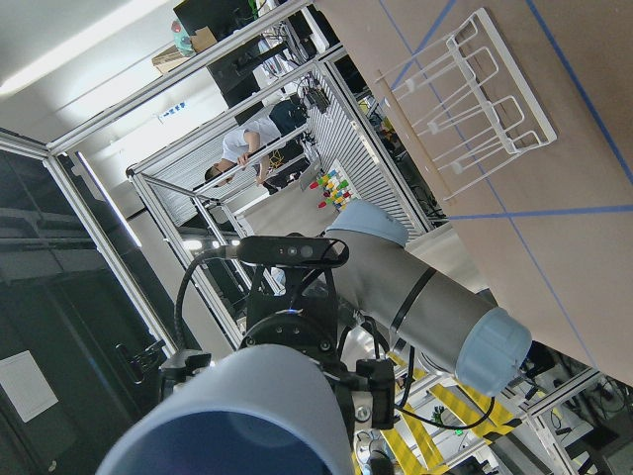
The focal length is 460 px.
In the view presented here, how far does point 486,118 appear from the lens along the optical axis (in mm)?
854

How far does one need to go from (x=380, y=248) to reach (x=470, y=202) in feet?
2.420

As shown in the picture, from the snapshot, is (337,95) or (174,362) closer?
(174,362)

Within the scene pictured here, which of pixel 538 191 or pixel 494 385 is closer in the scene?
pixel 494 385

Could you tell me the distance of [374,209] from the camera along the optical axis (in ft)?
1.763

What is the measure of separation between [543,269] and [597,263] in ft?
0.677

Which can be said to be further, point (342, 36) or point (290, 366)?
point (342, 36)

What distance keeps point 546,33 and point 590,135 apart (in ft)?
0.497

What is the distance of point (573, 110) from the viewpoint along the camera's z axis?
631 millimetres

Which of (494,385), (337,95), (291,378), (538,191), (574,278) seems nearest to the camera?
(291,378)

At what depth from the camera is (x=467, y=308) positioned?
0.468 m

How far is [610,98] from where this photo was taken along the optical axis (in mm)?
558

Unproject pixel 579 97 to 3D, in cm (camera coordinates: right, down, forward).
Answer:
(34.9, -18.4, 60.6)

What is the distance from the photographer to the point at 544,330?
1.190 m

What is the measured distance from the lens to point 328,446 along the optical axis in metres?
0.189

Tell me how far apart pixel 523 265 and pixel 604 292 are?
0.265m

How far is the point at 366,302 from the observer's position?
0.492 meters

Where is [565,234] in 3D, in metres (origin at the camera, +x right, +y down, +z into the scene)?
(0.454, -0.003, 0.833)

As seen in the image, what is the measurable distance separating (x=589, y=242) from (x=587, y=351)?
380mm

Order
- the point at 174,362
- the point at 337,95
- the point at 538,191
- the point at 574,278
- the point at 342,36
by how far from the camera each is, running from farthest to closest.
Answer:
the point at 337,95
the point at 342,36
the point at 574,278
the point at 538,191
the point at 174,362

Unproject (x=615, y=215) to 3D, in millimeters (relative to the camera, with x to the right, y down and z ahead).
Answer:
(443, -31, 674)

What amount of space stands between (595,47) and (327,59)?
159.3 cm

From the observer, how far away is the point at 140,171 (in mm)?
2027
